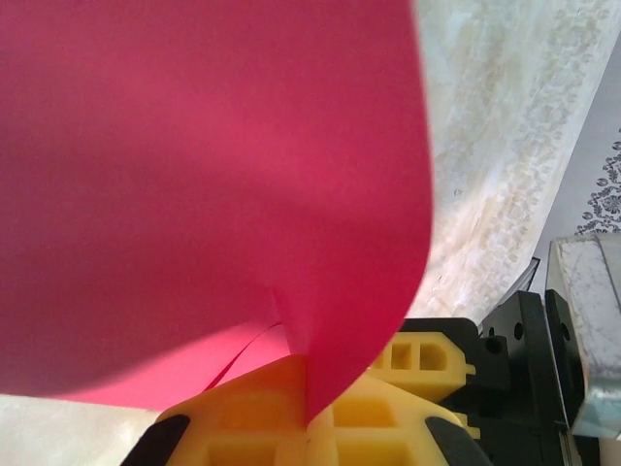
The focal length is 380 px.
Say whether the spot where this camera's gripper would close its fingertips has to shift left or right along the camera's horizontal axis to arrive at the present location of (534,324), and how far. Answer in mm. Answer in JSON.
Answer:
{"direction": "right", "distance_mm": 77}

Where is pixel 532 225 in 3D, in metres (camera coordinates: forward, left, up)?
(0.507, -0.305, 0.014)

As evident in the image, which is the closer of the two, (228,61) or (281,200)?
(228,61)

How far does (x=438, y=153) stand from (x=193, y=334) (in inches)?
6.13

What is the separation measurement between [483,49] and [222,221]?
17.8 cm

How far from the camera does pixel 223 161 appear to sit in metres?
0.089

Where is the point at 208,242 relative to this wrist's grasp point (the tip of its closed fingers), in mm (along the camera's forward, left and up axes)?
(1, 25, 33)

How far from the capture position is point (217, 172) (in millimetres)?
89

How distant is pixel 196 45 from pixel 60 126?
3.0cm

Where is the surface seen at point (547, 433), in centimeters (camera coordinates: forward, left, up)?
(11.2, -7.2, -5.9)

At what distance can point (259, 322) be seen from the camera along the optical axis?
11.6 cm

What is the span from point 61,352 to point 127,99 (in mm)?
57

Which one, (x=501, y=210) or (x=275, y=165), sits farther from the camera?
(x=501, y=210)

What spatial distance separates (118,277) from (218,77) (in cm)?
4.8

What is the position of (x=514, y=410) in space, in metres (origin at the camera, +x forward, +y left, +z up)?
(0.123, -0.068, -0.056)

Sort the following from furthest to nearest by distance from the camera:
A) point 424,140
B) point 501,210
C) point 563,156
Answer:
point 563,156 → point 501,210 → point 424,140

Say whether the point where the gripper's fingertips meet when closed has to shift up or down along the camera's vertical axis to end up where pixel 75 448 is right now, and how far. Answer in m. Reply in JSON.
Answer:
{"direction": "down", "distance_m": 0.023}

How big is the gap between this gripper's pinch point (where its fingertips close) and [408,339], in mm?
55

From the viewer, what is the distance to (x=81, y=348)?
0.085 m

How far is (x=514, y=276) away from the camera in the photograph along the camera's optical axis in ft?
1.829

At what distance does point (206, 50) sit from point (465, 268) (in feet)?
0.991

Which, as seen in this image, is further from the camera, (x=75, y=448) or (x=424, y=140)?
(x=424, y=140)

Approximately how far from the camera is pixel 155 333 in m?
0.095

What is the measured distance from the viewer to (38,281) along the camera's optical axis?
0.242 ft

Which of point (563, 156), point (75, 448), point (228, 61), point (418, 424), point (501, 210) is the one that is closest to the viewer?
point (418, 424)

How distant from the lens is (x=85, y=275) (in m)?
0.079

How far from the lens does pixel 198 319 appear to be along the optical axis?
0.102m
